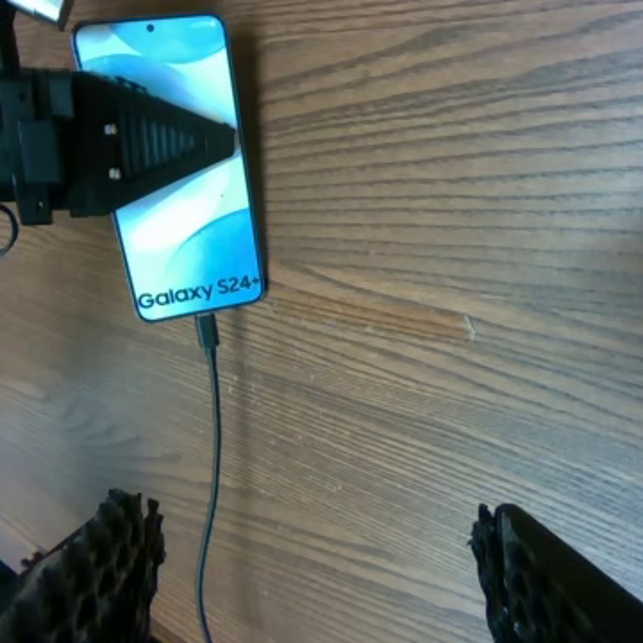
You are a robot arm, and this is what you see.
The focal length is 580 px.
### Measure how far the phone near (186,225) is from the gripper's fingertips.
10 inches

